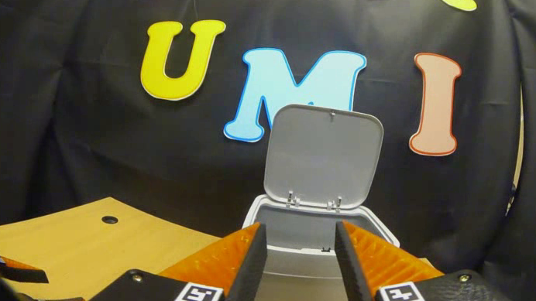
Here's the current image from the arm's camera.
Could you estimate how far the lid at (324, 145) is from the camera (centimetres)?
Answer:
41 cm
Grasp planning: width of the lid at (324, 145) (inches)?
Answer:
7 in
